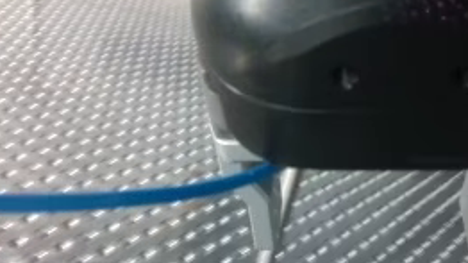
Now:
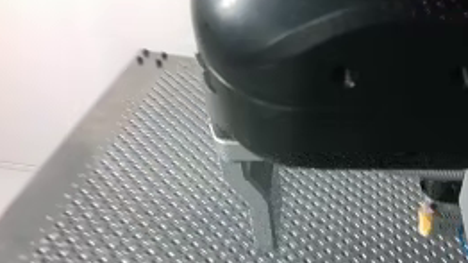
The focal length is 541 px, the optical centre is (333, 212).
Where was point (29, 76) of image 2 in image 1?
out of view
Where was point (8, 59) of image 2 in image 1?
out of view
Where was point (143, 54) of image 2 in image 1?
out of view
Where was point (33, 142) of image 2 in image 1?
out of view
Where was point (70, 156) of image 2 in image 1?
out of view
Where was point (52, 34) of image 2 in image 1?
out of view
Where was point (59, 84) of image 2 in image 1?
out of view
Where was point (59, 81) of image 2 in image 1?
out of view
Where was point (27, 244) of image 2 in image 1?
out of view
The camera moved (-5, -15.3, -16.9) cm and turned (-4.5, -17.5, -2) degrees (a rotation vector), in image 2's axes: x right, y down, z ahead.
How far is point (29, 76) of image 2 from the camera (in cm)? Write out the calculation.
Match in image 1: out of view, so can't triangulate
Depth ~ 147.5 cm
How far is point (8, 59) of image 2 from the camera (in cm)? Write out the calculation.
Match in image 1: out of view, so can't triangulate
Depth ~ 144.8 cm
